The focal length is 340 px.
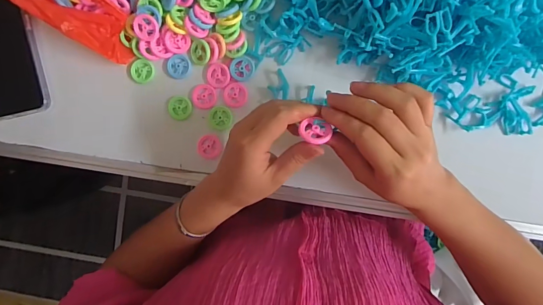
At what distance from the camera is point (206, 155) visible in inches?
16.72

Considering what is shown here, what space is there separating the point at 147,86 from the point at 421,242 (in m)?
0.448

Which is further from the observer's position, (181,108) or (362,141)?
(181,108)

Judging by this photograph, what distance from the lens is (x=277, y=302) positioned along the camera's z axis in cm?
29.5

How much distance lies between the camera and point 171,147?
1.408 feet

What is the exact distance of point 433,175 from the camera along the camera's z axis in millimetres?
313

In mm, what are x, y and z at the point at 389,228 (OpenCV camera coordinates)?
(157, 101, 453)

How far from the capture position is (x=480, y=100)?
392 mm

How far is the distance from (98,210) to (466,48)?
991 millimetres

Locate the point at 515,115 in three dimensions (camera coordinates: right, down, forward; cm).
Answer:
(27.5, -4.2, 38.4)

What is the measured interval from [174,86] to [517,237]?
1.361 feet

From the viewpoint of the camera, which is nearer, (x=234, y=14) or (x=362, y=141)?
(x=362, y=141)

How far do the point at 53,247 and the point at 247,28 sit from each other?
0.993 m

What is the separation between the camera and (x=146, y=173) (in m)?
0.437

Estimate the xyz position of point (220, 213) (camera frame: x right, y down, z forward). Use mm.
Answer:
(-53, 64, 357)

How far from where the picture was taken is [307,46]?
0.404 m

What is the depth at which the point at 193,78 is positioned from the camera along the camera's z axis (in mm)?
419

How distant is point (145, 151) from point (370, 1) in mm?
314

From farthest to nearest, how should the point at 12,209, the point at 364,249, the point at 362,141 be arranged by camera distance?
1. the point at 12,209
2. the point at 364,249
3. the point at 362,141

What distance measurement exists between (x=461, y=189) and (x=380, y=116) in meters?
0.135

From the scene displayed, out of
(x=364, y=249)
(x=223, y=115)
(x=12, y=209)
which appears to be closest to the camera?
(x=364, y=249)

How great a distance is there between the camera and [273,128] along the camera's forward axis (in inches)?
11.83

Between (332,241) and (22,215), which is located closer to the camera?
(332,241)
